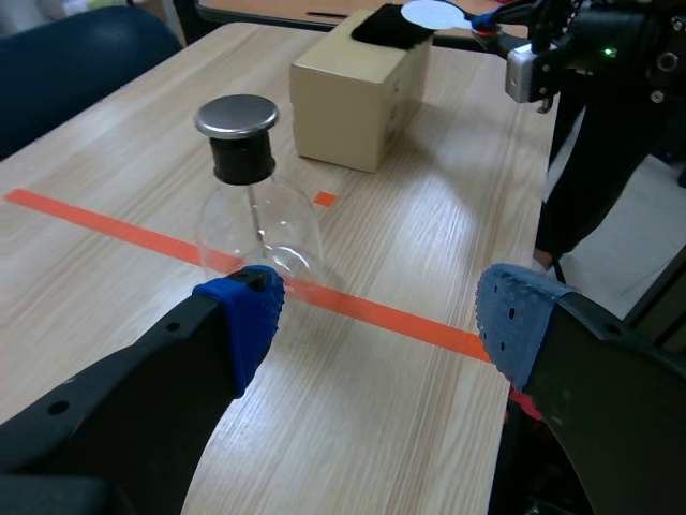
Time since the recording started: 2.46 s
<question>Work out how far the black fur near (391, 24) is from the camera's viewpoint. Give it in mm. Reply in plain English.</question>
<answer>Looks like 437 mm.</answer>
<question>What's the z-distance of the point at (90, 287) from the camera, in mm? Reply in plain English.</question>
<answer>That's 359 mm.</answer>
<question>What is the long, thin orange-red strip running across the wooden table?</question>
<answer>A strip of tape</answer>
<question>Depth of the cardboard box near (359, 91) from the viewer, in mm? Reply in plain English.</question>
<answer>About 394 mm.</answer>
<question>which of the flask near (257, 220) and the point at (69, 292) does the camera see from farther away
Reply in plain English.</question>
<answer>The more distant is the point at (69, 292).</answer>
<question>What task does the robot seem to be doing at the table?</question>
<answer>It seems to be reaching toward an object on the table with its open gripper.</answer>
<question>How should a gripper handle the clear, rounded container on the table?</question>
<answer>Grip it gently and keep it upright, since it looks smooth and may be breakable.</answer>
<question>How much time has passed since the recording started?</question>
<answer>2.46 seconds</answer>
